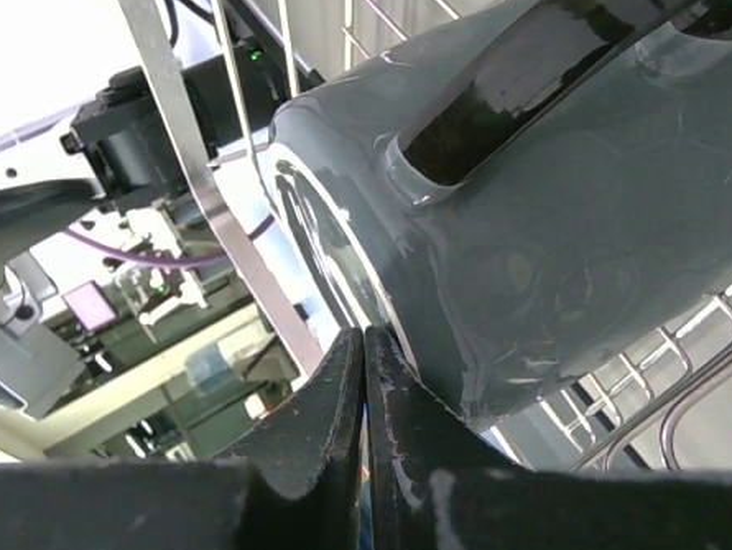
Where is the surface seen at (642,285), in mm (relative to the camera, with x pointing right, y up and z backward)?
(50, -2, -116)

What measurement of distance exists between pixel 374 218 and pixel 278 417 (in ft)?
0.12

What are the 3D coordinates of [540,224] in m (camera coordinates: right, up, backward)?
(0.030, 0.009, -0.110)

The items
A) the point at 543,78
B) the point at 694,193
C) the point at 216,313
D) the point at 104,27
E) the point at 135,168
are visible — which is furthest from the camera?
the point at 216,313

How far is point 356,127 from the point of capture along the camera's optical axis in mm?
112

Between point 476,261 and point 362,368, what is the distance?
2.9 cm

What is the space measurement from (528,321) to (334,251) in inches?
2.02

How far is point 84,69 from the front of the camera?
0.76 m

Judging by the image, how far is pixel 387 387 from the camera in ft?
0.34

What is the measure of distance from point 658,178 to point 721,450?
17.6 centimetres

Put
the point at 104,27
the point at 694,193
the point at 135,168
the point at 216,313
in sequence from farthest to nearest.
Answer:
1. the point at 216,313
2. the point at 104,27
3. the point at 135,168
4. the point at 694,193

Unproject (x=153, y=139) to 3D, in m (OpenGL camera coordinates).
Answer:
(-0.139, 0.089, -0.424)

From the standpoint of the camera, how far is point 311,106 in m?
0.12

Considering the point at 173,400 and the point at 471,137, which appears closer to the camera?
the point at 471,137

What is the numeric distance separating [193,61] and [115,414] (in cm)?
352.2

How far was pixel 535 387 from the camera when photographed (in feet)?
0.40

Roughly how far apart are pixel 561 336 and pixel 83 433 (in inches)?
156.98

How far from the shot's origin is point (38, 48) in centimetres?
70.6

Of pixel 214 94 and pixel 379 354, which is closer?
pixel 379 354

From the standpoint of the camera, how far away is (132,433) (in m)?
3.76

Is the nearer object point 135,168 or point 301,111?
point 301,111

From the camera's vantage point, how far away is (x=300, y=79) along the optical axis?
1.484 ft

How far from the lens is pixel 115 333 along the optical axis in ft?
11.90
